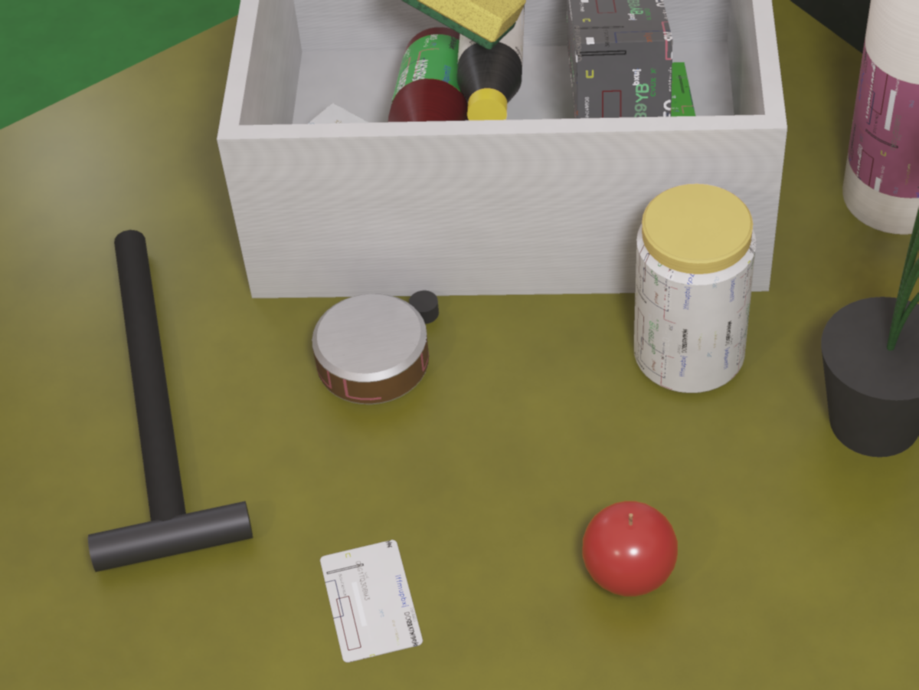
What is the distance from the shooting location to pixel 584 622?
1.191m

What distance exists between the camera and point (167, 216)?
1.458 meters

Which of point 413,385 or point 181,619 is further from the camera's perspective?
point 413,385

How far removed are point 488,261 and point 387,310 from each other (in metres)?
0.087

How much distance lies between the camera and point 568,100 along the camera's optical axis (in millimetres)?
1515

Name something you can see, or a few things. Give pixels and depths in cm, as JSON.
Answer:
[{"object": "hammer", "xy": [157, 440], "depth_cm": 127.8}, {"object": "card", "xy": [371, 601], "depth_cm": 121.0}]

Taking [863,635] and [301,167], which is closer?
[863,635]

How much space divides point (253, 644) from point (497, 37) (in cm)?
49.2

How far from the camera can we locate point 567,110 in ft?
4.942

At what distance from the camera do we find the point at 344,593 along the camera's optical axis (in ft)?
3.988

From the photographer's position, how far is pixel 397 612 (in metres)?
1.204

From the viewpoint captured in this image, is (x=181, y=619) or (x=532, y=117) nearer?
(x=181, y=619)

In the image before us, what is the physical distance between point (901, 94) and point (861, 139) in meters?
0.069

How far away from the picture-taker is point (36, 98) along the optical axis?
2771 millimetres

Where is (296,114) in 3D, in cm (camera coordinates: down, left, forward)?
(-19.6, 13.9, 152.3)

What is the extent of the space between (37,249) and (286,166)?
273 mm

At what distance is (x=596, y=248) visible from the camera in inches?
52.68

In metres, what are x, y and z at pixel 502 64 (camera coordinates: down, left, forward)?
(-0.215, -0.033, 1.371)
